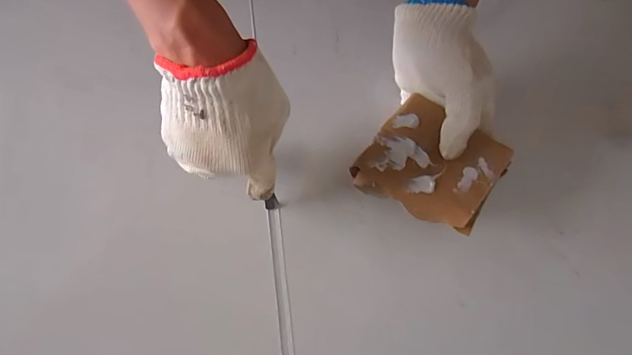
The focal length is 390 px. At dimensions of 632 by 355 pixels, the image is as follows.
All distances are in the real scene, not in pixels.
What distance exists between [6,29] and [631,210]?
32.39 inches

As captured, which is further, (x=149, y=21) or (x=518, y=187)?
(x=518, y=187)

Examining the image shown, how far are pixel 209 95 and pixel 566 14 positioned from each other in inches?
17.07

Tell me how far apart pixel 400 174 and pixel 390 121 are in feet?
0.17

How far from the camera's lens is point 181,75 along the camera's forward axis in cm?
26.6

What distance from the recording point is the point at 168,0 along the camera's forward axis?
249 mm

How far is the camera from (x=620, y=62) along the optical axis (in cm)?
42.6

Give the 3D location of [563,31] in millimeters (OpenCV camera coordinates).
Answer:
(288, -170, 452)

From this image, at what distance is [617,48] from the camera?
0.43 meters

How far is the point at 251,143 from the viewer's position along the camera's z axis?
0.928ft

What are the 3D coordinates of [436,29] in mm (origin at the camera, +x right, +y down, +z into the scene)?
(99, -122, 319)

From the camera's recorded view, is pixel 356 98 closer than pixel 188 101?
No

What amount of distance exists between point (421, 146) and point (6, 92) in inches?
21.68

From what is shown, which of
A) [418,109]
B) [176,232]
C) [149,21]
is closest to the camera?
[149,21]

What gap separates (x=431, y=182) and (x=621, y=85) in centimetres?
25.7

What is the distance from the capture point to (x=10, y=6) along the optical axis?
542 millimetres

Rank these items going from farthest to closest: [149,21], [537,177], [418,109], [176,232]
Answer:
[176,232], [537,177], [418,109], [149,21]

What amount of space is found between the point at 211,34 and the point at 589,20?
438 mm

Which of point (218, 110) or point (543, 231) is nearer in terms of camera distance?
point (218, 110)

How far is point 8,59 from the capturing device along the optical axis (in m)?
0.54

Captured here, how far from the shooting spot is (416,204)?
1.164ft

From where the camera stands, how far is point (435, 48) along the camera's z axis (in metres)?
0.32

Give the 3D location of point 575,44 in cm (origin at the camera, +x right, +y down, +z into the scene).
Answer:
(29.8, -15.3, 44.5)
